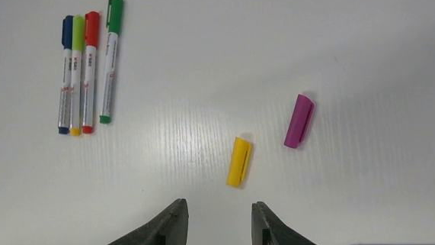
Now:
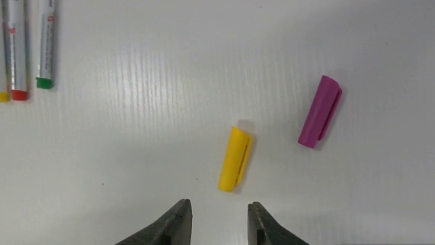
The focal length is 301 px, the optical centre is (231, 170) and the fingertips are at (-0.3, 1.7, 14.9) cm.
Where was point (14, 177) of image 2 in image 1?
[78, 190]
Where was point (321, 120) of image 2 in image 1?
[300, 126]
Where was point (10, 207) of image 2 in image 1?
[72, 214]
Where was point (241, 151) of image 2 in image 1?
[243, 155]
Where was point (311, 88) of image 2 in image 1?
[291, 106]
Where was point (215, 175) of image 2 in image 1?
[225, 175]
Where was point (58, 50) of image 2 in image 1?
[115, 96]
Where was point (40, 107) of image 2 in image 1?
[101, 137]
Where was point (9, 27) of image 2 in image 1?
[84, 84]
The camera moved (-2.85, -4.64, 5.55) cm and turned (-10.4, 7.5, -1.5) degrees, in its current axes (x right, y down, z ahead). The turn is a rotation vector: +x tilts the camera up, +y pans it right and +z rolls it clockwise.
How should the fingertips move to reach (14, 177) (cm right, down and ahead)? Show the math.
Match in image 1: (78, 190)
Lens distortion: small
Without the rotation = (78, 190) rotated by (10.4, -7.5, 1.5) degrees = (24, 130)
Shift in y = 130 − 177 = -47 px
Pixels from centre = 130 − 170 = -40 px
Depth = (focal length × move down − pixels from centre × move ahead) ÷ shift = (301 × (-4.64) − (-40) × 5.55) ÷ (-47) = (-1396.64 − (-222)) ÷ (-47) = -1174.64 ÷ (-47) = 25.0 cm
Right of the camera ≈ -18.2 cm
Down from the camera ≈ 0.6 cm
Offset = (right, down, depth) − fingertips = (-18.2, 0.6, 25.0) − (-0.3, 1.7, 14.9) = (-17.9, -1.1, 10.1) cm
Between the fingers? no
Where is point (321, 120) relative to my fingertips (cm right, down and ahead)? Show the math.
Match in image 1: (300, 126)
Lens distortion: small
Without the rotation = (300, 126) rotated by (10.4, -7.5, 1.5) degrees = (263, 71)
Shift in x = 263 − 321 = -58 px
Pixels from centre = 263 − 231 = 32 px
Depth = (focal length × move right − pixels from centre × move ahead) ÷ shift = (301 × (-2.85) − 32 × 5.55) ÷ (-58) = (-857.85 − 177.6) ÷ (-58) = -1035.45 ÷ (-58) = 17.9 cm
Right of the camera = (x − centre x) × depth ÷ focal length = (321 − 231) × 17.9 ÷ 301 = 5.4 cm
Down from the camera = (y − centre y) × depth ÷ focal length = (120 − 170) × 17.9 ÷ 301 = -3.0 cm
Offset = (right, down, depth) − fingertips = (5.4, -3.0, 17.9) − (-0.3, 1.7, 14.9) = (5.7, -4.7, 3.0) cm
Between the fingers? no
